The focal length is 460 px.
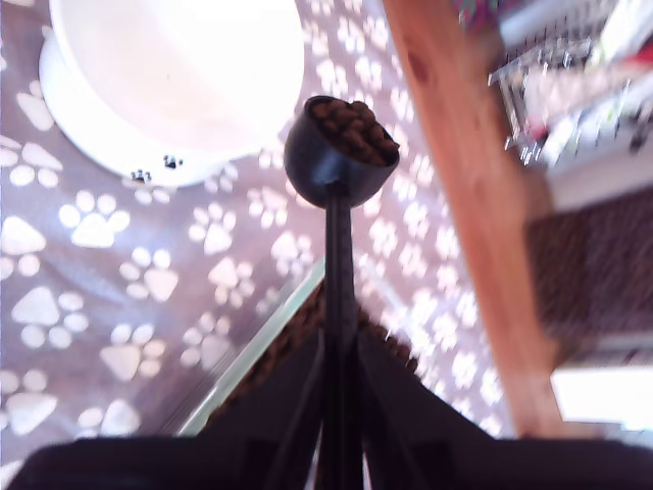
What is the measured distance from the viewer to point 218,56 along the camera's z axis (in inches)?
11.13

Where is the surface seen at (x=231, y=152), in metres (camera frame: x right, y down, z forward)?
(-0.056, -0.052, 0.255)

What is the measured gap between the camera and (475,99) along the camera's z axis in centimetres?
56.2

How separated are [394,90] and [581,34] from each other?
0.776ft

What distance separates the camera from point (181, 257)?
0.920 feet

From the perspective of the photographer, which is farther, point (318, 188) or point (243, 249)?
point (243, 249)

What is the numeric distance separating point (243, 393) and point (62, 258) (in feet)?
0.384

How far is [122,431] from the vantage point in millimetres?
241

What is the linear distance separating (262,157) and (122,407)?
0.187 meters

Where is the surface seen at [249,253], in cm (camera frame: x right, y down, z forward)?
(-5.7, 0.4, 31.2)

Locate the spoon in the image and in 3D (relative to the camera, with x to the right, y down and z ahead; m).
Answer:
(340, 153), at (0.002, -0.034, 0.168)

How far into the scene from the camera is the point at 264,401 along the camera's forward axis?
90 mm

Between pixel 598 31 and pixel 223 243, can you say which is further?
pixel 598 31

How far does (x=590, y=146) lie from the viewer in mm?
556

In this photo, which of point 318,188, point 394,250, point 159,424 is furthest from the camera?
point 394,250

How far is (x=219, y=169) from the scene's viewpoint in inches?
12.31

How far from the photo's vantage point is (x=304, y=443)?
0.328 ft

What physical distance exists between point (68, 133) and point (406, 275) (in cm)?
27.4
